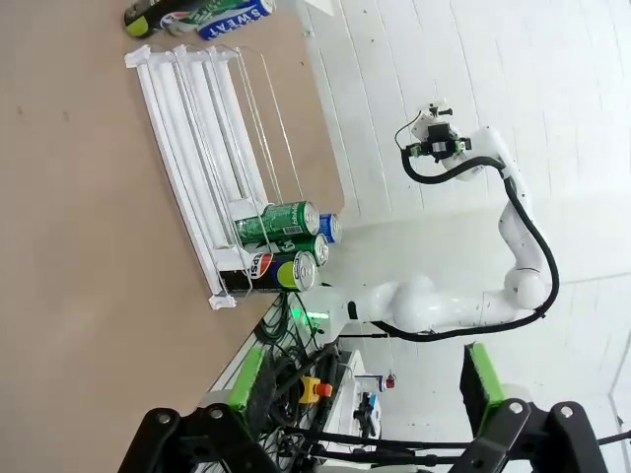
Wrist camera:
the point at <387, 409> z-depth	2.483 meters.
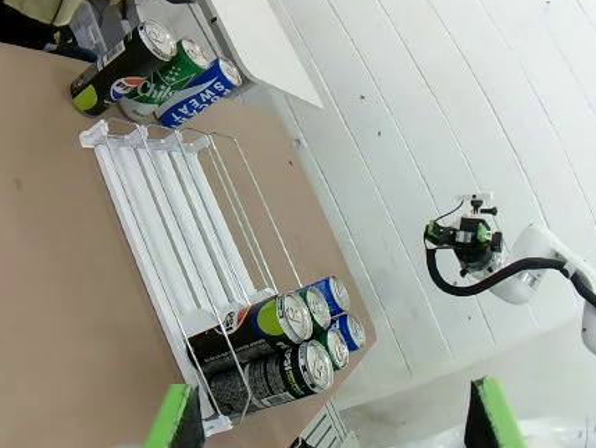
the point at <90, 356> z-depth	0.436 meters.
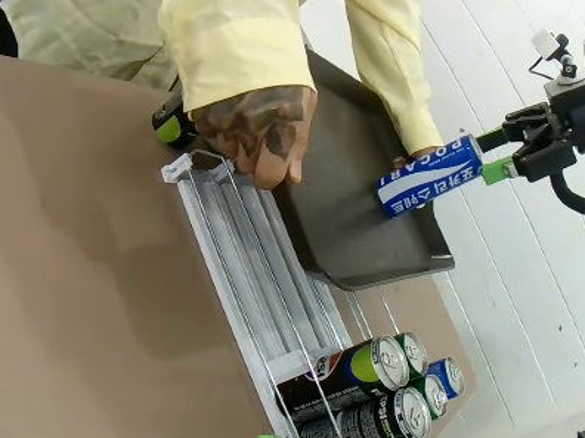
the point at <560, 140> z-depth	0.539 meters.
